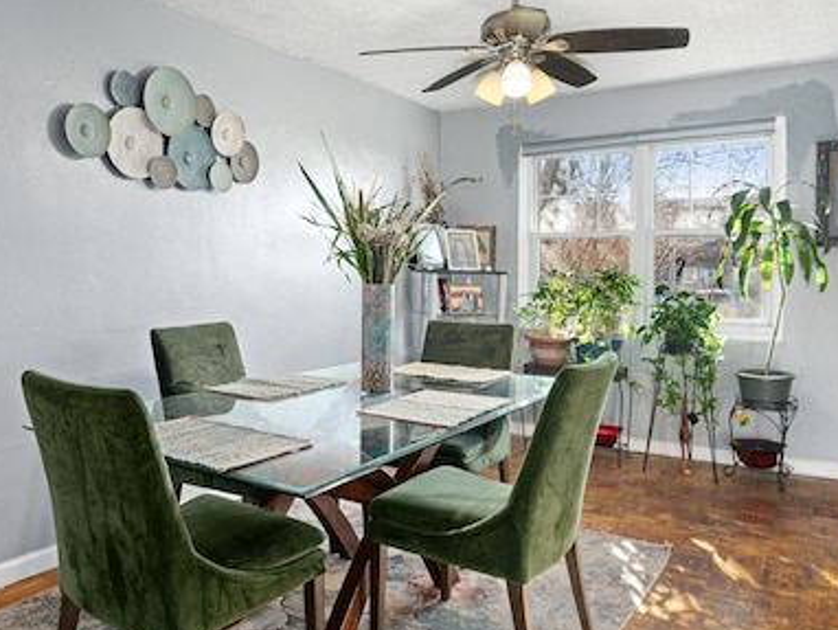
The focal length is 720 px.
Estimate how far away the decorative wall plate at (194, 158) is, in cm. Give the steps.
Opposite edges: (194, 125), (194, 190)
True span: about 29.7 cm
Span in the image = 190 - 125 = 65 px
Distance from the camera = focal length * true span / span in the image = 720 * 29.7 / 65 = 329.0 cm
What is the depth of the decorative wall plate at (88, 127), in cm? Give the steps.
Opposite edges: (85, 102), (85, 158)
True span: about 21.8 cm
Span in the image = 158 - 102 = 56 px
Distance from the camera = focal length * true span / span in the image = 720 * 21.8 / 56 = 280.3 cm
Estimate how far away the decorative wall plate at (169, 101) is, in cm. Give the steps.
Opposite edges: (169, 67), (169, 136)
True span: about 30.0 cm
Span in the image = 136 - 67 = 69 px
Distance from the camera = focal length * true span / span in the image = 720 * 30.0 / 69 = 313.0 cm
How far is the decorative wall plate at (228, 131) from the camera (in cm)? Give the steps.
Opposite edges: (228, 111), (228, 157)
True span: about 22.2 cm
Span in the image = 157 - 111 = 46 px
Distance from the camera = focal length * true span / span in the image = 720 * 22.2 / 46 = 347.5 cm
